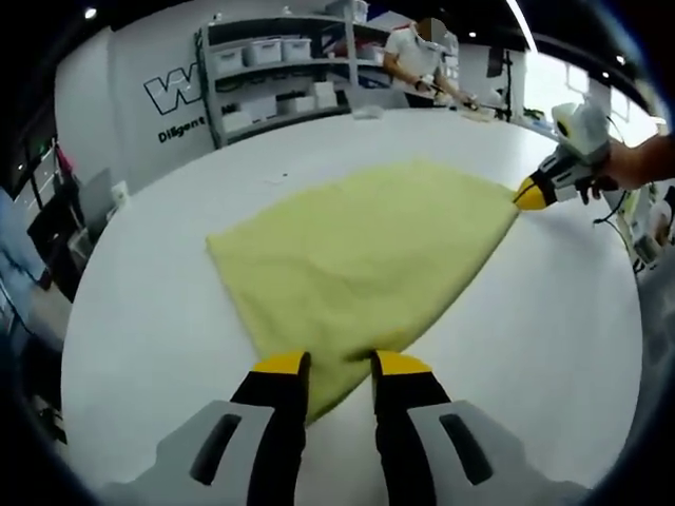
| depth to the surface at (519, 172) (cm) | 33.9 |
| viewer distance to the surface at (220, 261) (cm) | 19.4 |
| distant one of the surface at (500, 338), the surface at (256, 113) | surface at (256, 113) |
| distant one of the surface at (507, 350), the surface at (170, 315) | surface at (170, 315) |
